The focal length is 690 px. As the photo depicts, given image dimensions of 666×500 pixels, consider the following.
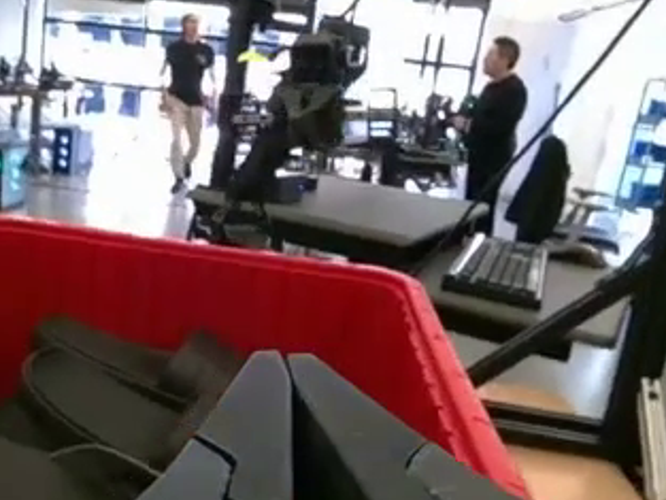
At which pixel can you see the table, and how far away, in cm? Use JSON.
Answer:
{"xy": [367, 215], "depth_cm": 131.7}

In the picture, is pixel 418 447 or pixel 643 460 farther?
pixel 643 460

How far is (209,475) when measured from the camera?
0.07 m

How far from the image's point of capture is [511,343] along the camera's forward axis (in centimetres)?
80.9

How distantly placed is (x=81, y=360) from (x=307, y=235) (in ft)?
2.25

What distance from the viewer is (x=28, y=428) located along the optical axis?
46.4 centimetres

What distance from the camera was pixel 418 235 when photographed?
122.9 centimetres

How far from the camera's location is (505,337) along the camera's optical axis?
1090 mm

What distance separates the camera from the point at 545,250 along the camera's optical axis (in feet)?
4.98

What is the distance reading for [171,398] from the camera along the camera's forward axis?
56.6 centimetres

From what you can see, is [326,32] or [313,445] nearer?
[313,445]

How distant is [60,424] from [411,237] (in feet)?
2.70

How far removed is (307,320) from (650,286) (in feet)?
1.26

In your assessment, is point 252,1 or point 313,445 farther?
point 252,1

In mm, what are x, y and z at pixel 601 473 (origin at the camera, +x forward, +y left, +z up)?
(790, -283, -241)

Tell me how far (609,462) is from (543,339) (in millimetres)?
156

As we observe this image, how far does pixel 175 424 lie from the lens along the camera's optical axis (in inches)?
20.41

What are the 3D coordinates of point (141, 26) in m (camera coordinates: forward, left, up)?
(5.135, 1.473, 1.719)
